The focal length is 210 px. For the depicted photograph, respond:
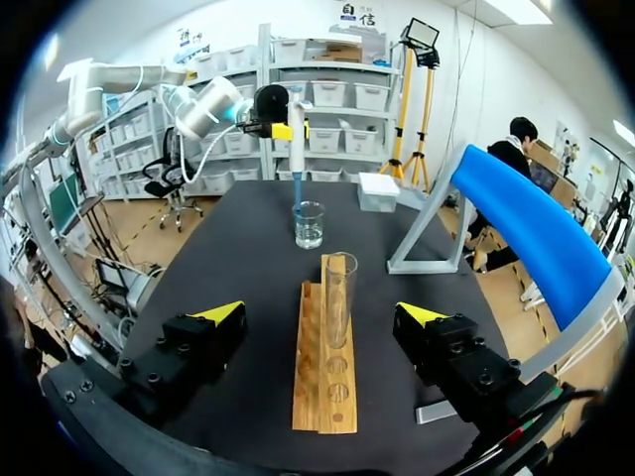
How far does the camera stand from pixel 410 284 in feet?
1.204

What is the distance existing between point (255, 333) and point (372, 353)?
0.587 ft

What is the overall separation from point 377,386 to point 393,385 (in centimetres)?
2.3

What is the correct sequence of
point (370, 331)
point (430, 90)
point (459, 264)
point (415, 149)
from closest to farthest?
point (370, 331) < point (459, 264) < point (430, 90) < point (415, 149)

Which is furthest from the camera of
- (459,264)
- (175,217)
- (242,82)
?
(175,217)

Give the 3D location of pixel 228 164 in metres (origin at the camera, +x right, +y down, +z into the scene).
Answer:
(-1.034, -0.752, 2.090)

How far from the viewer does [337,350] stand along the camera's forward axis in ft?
0.633

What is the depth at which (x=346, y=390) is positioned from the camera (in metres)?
0.156

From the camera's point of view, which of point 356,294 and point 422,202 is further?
point 422,202

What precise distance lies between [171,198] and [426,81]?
3.259 metres

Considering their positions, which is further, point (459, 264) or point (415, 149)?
point (415, 149)

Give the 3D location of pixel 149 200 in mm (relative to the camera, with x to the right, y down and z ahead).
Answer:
(-2454, -439, 2216)

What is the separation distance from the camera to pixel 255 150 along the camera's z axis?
71.58 inches

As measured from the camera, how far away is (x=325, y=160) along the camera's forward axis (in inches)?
80.36

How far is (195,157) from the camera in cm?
183.5

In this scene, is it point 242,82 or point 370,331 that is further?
point 242,82

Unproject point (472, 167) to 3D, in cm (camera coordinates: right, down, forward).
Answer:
(20.4, -8.7, 21.9)

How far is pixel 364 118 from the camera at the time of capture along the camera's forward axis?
190.4 cm

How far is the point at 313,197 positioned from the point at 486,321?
1.845 feet

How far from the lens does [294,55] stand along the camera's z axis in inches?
49.63

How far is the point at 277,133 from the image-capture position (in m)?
0.311

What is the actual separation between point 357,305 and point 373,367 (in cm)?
11.2

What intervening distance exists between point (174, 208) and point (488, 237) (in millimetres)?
3477
